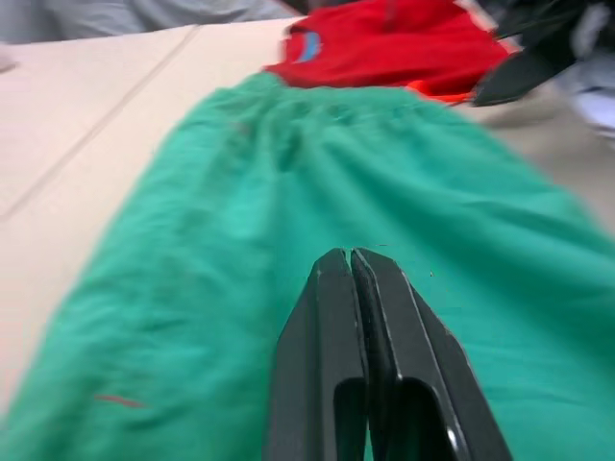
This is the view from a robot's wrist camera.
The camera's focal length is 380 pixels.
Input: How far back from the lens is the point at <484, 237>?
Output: 6 inches
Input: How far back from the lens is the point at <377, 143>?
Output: 8 inches
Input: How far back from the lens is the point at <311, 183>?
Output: 7 inches
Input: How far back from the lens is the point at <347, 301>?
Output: 3 inches
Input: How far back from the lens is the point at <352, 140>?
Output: 8 inches
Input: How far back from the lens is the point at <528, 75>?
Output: 9 inches
